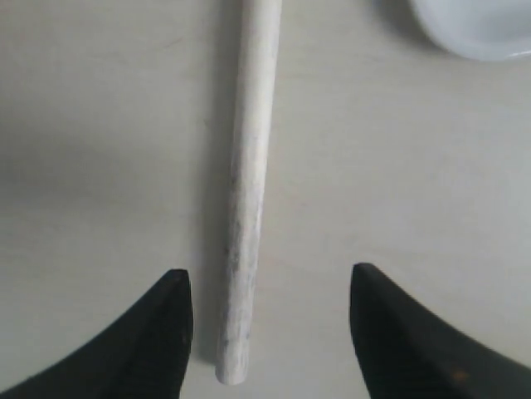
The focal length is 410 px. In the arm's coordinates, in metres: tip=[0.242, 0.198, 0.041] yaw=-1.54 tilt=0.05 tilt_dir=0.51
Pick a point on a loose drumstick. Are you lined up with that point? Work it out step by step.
Loose drumstick: pixel (245, 191)
Where the gripper would land: (269, 222)
Offset right in the image ≈ -0.011 m
Offset up in the image ≈ 0.013 m
Image right, in the arm's axes = (cos(yaw), sin(yaw)) = (cos(-1.54), sin(-1.54)) = (0.031, -1.000)
Image up, in the arm's axes = (-sin(yaw), cos(yaw)) = (1.000, 0.031)
Move = offset right · image right + offset up · image up = -0.011 · (0.031, -1.000) + 0.013 · (1.000, 0.031) = (0.013, 0.011) m
Goal = tip + move = (0.242, 0.198) + (0.013, 0.011) = (0.255, 0.209) m
Length of the move = √(0.013² + 0.011²) = 0.017 m
Lined up (within 0.02 m)? 0.017 < 0.02, so yes
